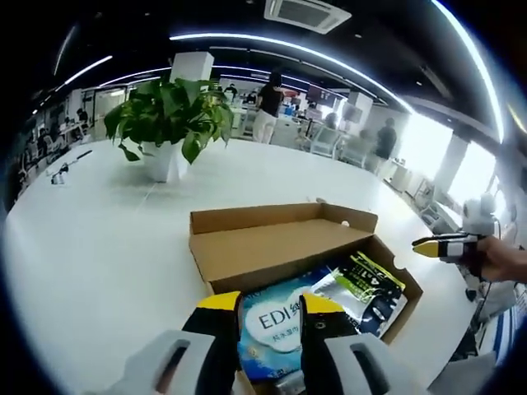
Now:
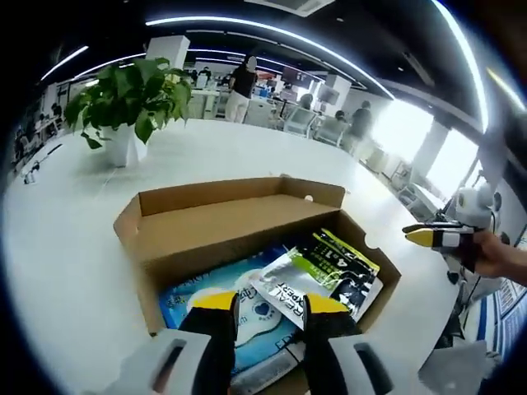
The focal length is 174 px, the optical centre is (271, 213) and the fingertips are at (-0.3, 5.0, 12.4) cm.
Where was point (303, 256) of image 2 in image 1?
[343, 275]
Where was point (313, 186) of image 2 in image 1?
[348, 212]
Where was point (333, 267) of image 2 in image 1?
[368, 285]
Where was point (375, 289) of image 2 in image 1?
[401, 303]
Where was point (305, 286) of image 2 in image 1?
[345, 301]
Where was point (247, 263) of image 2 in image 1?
[298, 281]
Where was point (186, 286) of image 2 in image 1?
[245, 301]
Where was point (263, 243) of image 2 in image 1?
[311, 264]
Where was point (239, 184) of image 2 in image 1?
[284, 209]
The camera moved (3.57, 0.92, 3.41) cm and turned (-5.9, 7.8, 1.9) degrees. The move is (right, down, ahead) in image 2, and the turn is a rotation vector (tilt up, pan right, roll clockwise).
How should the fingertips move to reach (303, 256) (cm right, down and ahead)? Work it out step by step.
Same point in image 1: (343, 275)
Lens distortion: too large to triangulate
Depth by eye ~ 21.6 cm
Right of the camera ~ 4.1 cm
Down from the camera ~ 5.5 cm
From the fingertips = (right, down, depth) - fingertips = (4.1, 5.5, 21.6) - (-0.3, 5.0, 12.4) = (4.4, 0.5, 9.2) cm
Between the fingers? no
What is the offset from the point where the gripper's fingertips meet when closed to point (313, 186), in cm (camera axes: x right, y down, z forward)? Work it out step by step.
Same point in image 1: (348, 212)
Lens distortion: small
Without the rotation = (348, 212) rotated by (5.9, -7.8, -1.9) degrees = (321, 192)
Shift in x = 321 - 313 = 8 px, too small to triangulate
Depth by eye ~ 32.6 cm
Right of the camera ~ 8.1 cm
Down from the camera ~ -5.3 cm
From the fingertips = (right, down, depth) - fingertips = (8.1, -5.3, 32.6) - (-0.3, 5.0, 12.4) = (8.4, -10.3, 20.2) cm
Between the fingers? no
